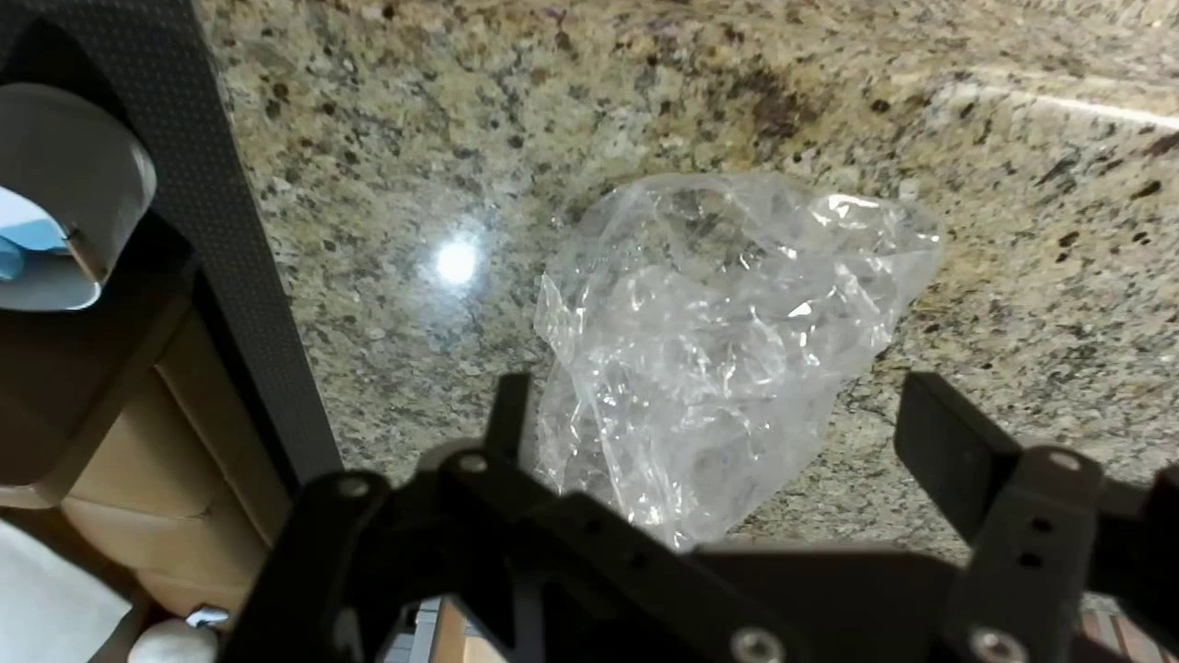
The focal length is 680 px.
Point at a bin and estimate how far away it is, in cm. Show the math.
Pixel: (83, 174)
Edges: (78, 96), (78, 309)
Size in the image = 309 − 96 = 213 px
Actual size ≈ 44.6 cm
Depth = focal length × actual size / size in the image = 680 × 44.6 / 213 = 142.4 cm
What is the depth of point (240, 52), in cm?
28.1
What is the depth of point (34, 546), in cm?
206.2
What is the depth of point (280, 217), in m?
0.350
